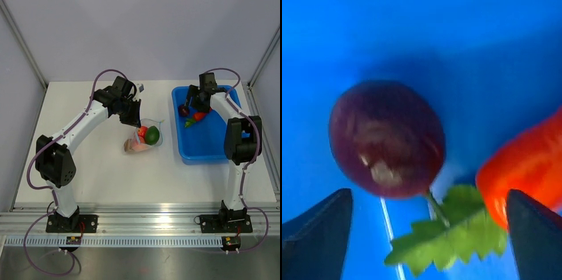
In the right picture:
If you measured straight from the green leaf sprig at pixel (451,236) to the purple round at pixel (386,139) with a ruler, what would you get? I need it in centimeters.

Just about 6.4 centimeters.

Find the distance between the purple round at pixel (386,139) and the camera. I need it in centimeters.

16.3 centimeters or so.

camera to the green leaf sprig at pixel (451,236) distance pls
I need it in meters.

Roughly 0.185 meters.

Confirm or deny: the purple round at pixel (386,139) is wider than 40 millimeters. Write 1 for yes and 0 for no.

1

